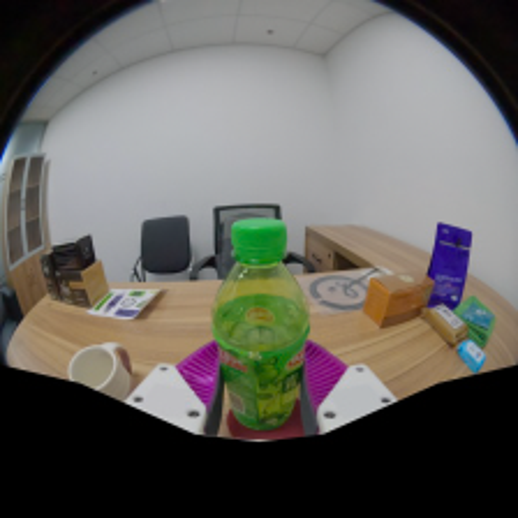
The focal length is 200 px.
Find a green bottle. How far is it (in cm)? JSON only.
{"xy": [260, 311], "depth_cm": 8.9}
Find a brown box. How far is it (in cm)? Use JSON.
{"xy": [401, 297], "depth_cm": 28.0}
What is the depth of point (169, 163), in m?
1.310
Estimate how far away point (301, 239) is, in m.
1.630
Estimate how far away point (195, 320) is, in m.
0.356
